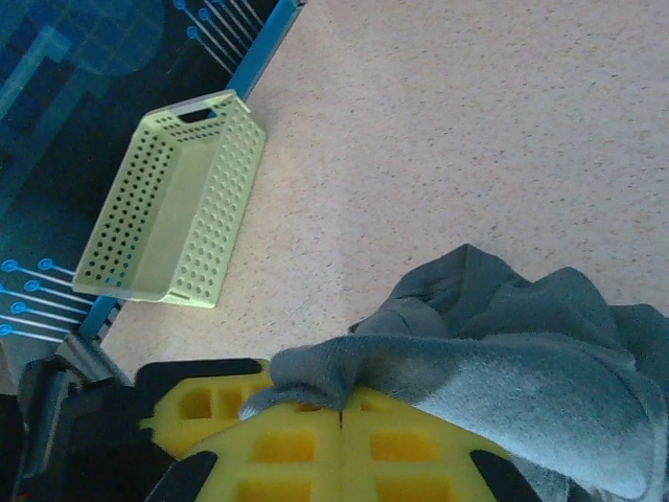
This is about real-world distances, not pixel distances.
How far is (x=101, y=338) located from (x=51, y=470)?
596 mm

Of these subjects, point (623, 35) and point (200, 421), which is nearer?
point (200, 421)

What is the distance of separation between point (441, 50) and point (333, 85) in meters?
0.152

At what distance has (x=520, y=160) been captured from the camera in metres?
0.399

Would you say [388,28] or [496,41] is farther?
[388,28]

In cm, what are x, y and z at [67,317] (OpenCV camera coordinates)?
(-43.2, 10.0, 65.1)

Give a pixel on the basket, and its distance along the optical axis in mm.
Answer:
(172, 214), 635 mm

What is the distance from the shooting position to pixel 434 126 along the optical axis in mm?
463

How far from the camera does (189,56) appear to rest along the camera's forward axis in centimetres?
66.0

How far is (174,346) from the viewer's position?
0.533 meters

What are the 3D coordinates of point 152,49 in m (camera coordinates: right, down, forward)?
(-0.279, -0.312, 0.614)

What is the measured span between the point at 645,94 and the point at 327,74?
384 millimetres

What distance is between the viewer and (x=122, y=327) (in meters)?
0.600

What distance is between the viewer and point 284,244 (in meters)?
0.506

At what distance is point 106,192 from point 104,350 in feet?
0.793

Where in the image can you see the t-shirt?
(523, 346)

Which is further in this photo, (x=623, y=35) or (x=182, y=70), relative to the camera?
(x=182, y=70)

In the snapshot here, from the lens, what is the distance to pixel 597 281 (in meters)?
0.328

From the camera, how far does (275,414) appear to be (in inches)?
3.00
